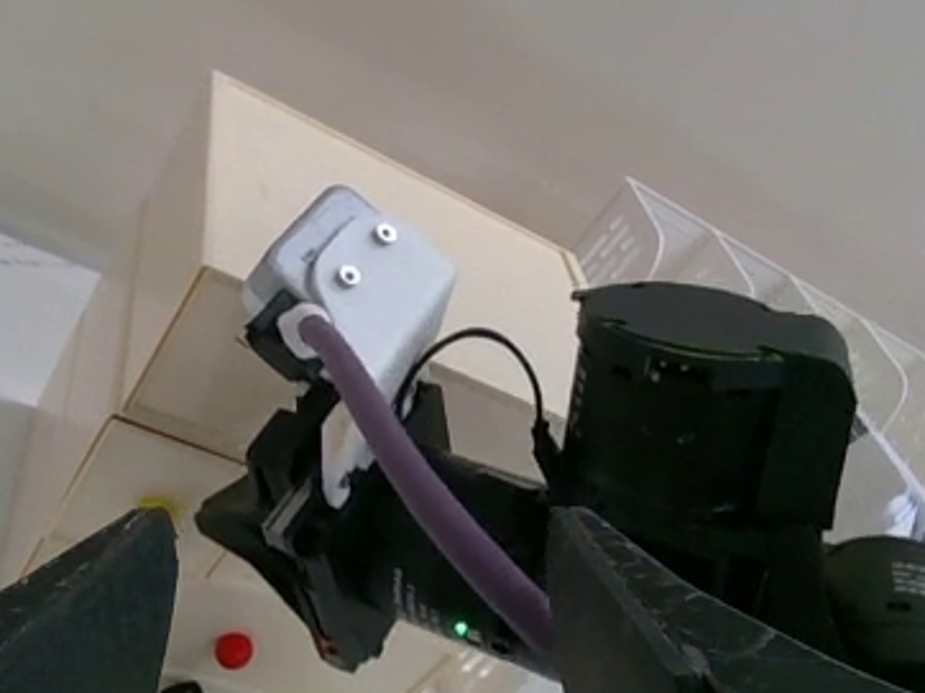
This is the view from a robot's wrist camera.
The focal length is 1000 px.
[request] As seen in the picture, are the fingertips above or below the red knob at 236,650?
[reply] above
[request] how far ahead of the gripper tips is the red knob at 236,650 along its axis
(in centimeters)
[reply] 14.4 cm
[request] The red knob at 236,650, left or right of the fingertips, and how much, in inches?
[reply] left 2.8 in
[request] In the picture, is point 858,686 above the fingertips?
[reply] no
